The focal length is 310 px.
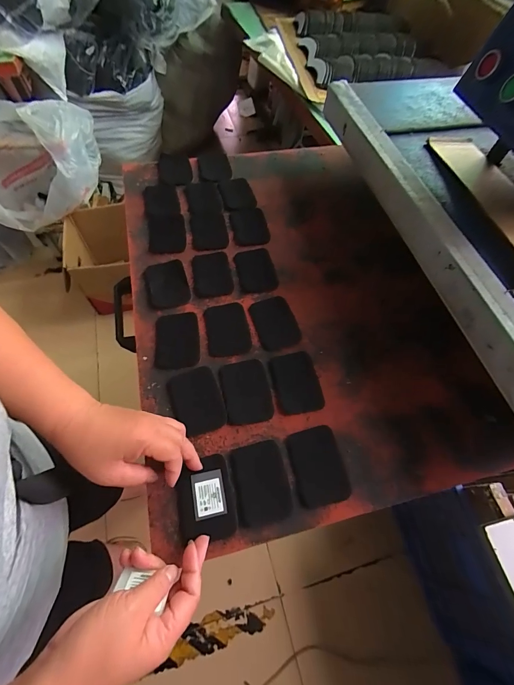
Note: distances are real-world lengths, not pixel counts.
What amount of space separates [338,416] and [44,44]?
5.059ft

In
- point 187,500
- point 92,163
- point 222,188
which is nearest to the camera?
point 187,500

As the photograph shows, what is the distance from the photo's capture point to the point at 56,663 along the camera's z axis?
8.55 inches

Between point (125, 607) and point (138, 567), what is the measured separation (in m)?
0.053

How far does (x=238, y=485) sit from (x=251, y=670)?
898mm

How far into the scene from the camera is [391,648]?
2.803 ft

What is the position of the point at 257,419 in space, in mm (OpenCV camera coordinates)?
(0, 102, 406)

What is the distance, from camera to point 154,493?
1.166ft

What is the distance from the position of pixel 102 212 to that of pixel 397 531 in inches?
63.77

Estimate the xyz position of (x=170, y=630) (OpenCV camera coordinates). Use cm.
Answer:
(-7.0, 23.5, 25.1)

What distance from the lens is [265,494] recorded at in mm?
363

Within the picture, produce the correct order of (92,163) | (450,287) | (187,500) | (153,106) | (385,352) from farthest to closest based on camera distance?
(153,106) → (92,163) → (385,352) → (450,287) → (187,500)

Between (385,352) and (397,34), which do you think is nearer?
(385,352)

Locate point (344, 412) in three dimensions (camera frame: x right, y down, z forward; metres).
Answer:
(0.118, 0.095, 0.418)

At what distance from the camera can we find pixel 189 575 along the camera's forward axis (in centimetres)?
28.5

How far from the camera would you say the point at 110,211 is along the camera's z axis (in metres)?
1.290

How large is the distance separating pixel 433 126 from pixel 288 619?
50.52 inches

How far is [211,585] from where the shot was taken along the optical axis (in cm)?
95.0

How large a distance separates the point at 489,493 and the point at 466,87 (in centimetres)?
76.9

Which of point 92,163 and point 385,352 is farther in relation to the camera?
point 92,163

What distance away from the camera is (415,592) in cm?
90.4

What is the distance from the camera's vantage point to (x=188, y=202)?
0.588m

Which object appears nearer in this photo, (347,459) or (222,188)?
(347,459)
